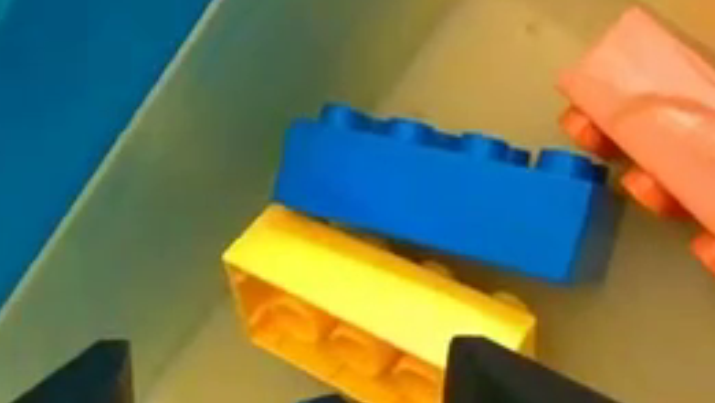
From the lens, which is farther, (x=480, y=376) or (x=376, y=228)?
(x=376, y=228)

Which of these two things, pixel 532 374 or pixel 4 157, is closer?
pixel 532 374

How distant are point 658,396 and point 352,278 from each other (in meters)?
0.065

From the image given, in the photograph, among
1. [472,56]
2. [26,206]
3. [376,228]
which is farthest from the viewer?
[26,206]

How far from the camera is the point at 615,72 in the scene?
0.165m

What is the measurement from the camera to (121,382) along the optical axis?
0.282 ft

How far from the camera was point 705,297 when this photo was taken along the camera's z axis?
0.609 ft

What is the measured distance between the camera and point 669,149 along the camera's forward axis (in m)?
0.160

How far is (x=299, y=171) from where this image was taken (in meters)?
0.185

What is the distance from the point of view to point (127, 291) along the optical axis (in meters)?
0.206

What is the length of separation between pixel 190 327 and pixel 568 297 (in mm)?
98

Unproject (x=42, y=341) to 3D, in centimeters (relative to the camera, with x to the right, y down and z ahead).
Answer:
(-7.3, 3.2, 19.7)

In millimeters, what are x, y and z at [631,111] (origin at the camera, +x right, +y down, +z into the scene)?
(46, -15, 164)

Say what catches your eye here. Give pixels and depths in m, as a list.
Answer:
- yellow brick (371, 308): 0.180 m

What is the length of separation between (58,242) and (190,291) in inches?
2.11

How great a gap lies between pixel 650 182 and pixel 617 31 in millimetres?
27

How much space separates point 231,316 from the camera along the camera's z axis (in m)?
0.234

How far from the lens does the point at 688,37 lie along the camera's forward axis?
18.2 centimetres
